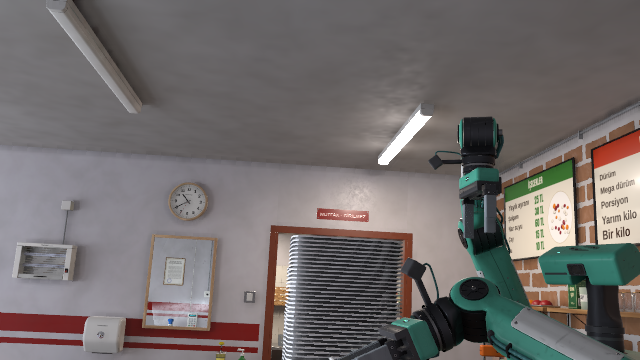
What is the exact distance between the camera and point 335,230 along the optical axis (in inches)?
175.06

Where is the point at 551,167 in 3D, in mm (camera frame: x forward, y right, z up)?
(3585, 1484, 80)

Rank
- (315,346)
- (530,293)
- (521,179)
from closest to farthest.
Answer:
1. (315,346)
2. (530,293)
3. (521,179)

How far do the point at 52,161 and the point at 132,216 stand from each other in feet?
2.512

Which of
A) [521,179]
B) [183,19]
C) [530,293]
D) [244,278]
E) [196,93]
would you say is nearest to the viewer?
[183,19]

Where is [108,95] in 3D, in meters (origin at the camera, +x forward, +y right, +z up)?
(3.093, -1.169, 0.467)

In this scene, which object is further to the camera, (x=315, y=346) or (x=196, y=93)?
(x=196, y=93)

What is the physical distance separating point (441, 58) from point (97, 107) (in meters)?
2.054

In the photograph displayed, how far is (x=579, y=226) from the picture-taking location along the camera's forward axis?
3.255 metres

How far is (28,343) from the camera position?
4.098m

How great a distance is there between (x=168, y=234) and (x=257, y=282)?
2.574ft

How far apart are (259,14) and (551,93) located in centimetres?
151.9

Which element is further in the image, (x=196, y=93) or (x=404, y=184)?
(x=404, y=184)

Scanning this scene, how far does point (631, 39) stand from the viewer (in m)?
2.154

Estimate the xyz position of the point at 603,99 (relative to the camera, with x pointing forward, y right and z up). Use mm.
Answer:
(2788, 1413, 401)

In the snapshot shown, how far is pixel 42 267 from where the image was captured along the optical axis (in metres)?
4.199

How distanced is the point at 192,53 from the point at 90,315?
2.578 meters

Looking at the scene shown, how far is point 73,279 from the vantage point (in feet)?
13.821

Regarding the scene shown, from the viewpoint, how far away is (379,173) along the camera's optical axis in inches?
180.39

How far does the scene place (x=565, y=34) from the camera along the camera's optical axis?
214.0 cm

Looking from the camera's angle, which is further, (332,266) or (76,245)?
(76,245)

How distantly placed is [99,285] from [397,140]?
249.4cm

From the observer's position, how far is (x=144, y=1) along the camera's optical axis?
6.719 feet
